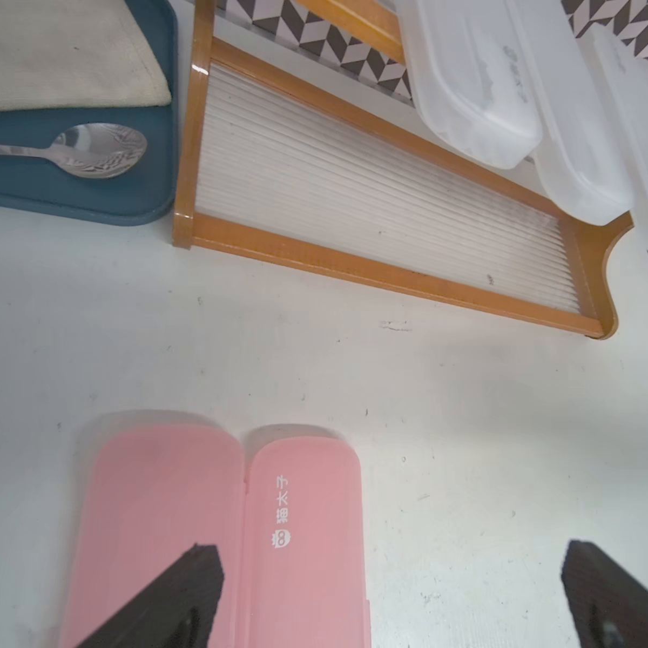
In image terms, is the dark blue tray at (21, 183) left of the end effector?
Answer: yes
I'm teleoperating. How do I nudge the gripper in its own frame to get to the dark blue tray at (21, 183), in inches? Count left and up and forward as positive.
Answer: (8.4, 2.8, 6.9)
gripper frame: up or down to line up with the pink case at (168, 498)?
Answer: down
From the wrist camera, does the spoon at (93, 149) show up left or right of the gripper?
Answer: left
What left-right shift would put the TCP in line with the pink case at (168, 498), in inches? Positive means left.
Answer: 4.6
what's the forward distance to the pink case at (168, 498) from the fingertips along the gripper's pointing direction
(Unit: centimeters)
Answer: 8.7
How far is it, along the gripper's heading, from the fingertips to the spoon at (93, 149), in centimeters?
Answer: 19.8
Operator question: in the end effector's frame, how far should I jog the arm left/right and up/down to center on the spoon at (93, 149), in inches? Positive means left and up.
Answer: (7.1, 3.5)
